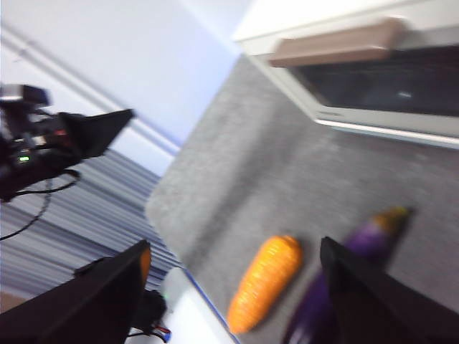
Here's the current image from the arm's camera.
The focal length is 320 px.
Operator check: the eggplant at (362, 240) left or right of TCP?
Right

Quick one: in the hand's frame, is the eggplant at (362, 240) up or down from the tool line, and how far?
Down: 11.6 centimeters

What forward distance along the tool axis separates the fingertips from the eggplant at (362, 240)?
Approx. 18.2 centimeters

